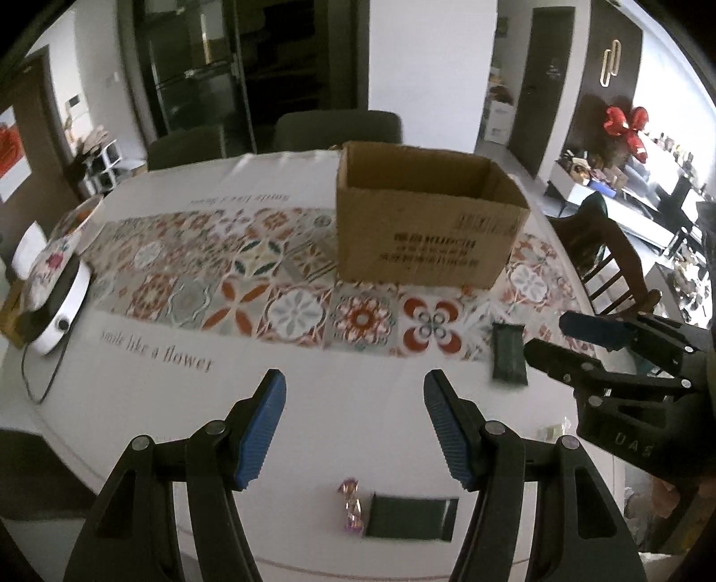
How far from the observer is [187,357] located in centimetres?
31.5

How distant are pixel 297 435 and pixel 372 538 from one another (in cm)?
13.7

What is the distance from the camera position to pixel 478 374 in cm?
30.4

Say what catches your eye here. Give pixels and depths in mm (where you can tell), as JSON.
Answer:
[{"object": "table", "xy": [148, 403], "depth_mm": 272}, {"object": "small pink-wrapped candy", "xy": [351, 506], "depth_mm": 209}, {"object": "dark green packet", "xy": [413, 517], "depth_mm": 205}, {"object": "cardboard box", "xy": [425, 220], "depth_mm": 288}, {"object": "white appliance", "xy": [58, 314]}, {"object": "patterned runner", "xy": [215, 273], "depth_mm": 404}]

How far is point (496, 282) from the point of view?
0.39 meters

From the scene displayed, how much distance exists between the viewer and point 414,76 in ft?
3.19

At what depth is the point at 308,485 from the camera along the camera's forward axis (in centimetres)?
23.3

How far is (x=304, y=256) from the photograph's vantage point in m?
0.42

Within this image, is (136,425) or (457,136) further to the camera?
(457,136)

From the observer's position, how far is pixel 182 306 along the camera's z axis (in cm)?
36.5

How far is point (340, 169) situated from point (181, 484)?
413 mm

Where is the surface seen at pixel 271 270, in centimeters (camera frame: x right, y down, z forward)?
(-12.7, -5.3, 40.6)

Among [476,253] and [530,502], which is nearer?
[530,502]

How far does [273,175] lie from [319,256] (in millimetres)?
332

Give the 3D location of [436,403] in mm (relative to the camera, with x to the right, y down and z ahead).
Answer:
(31, 37, 95)

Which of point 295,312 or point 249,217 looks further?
point 249,217

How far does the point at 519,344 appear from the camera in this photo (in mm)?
315

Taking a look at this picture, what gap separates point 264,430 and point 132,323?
1.406ft
